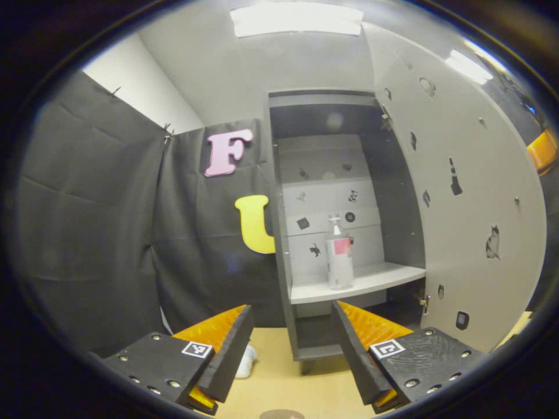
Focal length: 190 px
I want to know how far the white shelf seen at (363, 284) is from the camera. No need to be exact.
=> approx. 403 mm
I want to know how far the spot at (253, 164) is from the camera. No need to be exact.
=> approx. 1050 mm
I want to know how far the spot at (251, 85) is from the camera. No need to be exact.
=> approx. 2011 mm
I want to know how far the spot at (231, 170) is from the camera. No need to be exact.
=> approx. 1046 mm
